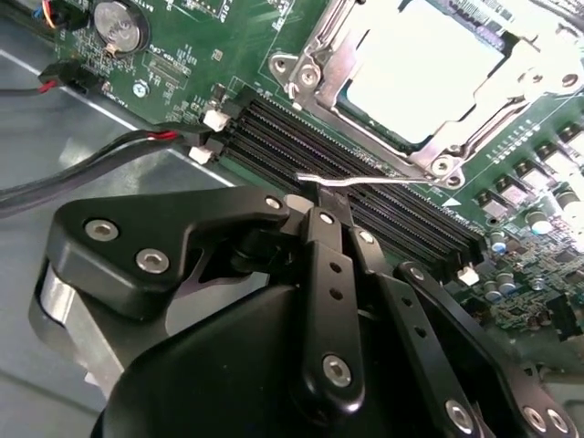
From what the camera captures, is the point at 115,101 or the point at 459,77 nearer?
the point at 459,77

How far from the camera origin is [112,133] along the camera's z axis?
172 mm

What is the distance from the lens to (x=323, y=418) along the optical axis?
6.0 centimetres

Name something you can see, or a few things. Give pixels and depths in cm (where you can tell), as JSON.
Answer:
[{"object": "thin silvery wire lever", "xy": [382, 181]}, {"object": "silvery metal cpu cover", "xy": [435, 161], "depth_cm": 15.5}, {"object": "silvery-beige square cpu", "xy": [425, 68], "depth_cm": 13.2}]

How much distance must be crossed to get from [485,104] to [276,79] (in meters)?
0.084

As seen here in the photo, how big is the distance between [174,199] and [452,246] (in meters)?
0.149

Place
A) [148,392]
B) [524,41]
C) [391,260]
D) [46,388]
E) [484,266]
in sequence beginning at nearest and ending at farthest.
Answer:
[148,392], [46,388], [524,41], [484,266], [391,260]

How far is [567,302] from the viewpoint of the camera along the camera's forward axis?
0.633ft

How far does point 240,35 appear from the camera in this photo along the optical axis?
0.479ft

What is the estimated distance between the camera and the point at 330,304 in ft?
0.264

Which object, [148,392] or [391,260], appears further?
[391,260]

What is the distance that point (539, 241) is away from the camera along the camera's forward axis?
179 mm

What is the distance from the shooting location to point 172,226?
0.084 meters

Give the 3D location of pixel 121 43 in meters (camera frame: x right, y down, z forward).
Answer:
(-0.072, -0.074, 0.153)

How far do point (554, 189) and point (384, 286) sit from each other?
0.114m

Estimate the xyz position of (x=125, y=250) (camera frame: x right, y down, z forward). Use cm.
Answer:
(-3.3, 0.7, 7.2)

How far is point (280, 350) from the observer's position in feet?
0.235

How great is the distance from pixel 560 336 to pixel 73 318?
0.726 feet
